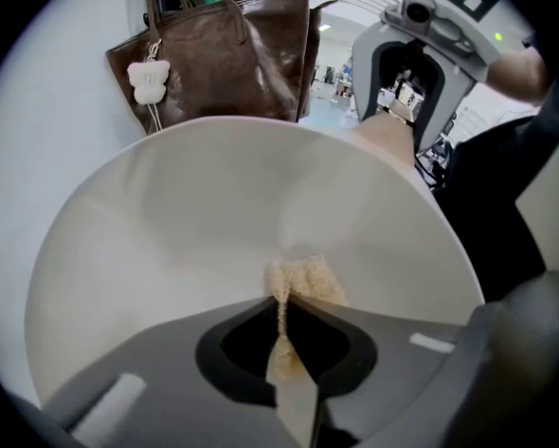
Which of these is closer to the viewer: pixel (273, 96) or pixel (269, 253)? Pixel (269, 253)
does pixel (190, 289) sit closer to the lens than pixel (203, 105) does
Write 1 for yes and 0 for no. 1
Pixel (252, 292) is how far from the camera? 12.4 centimeters
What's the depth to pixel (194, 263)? 11.9 centimeters
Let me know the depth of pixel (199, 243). 12.1 centimeters
